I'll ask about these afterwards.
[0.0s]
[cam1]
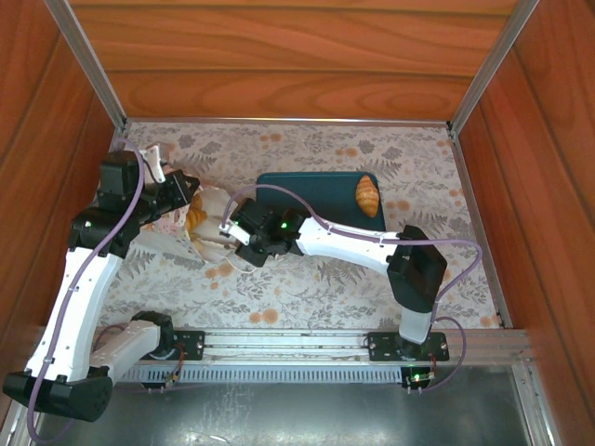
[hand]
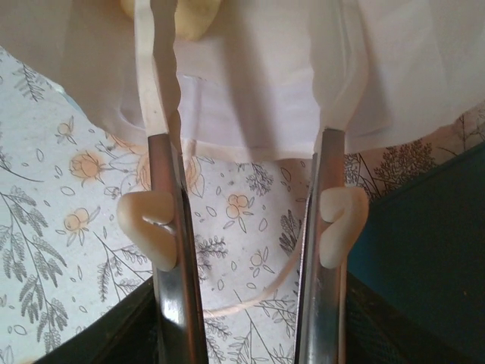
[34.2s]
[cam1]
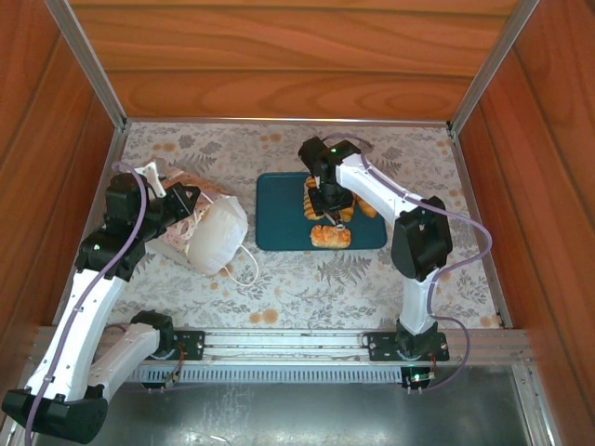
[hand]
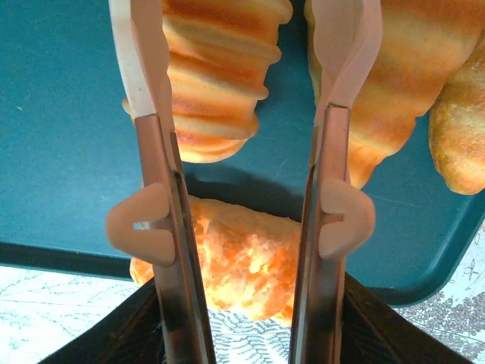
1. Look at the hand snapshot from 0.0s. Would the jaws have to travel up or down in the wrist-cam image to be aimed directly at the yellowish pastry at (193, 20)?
I'd say up.
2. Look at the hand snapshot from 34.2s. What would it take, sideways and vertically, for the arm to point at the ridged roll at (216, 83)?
0.014m to the left and 0.054m up.
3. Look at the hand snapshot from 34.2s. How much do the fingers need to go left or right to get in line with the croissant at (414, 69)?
Probably 0.071m to the right.
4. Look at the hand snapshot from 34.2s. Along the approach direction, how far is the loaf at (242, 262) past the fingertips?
Around 0.047m forward.
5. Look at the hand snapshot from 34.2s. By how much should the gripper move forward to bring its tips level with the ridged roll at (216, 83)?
Estimated 0.057m.
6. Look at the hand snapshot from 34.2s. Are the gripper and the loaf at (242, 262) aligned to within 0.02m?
no
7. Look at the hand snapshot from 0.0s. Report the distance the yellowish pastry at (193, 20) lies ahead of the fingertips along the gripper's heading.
Roughly 0.119m.
